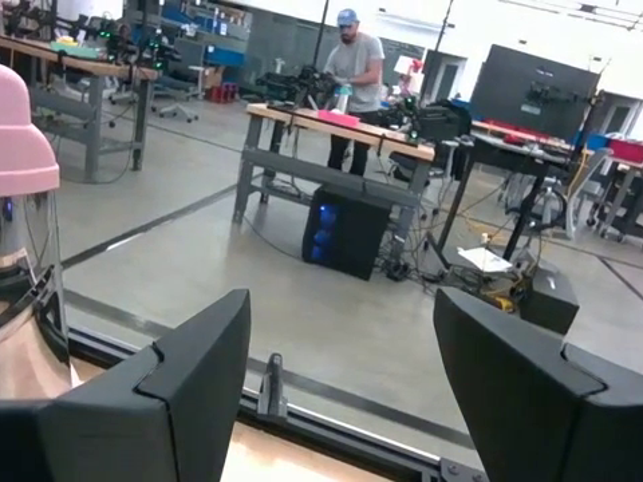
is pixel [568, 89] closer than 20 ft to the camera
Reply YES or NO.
YES
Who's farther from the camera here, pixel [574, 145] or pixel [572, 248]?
pixel [572, 248]
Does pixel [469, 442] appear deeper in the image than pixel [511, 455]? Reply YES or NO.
YES
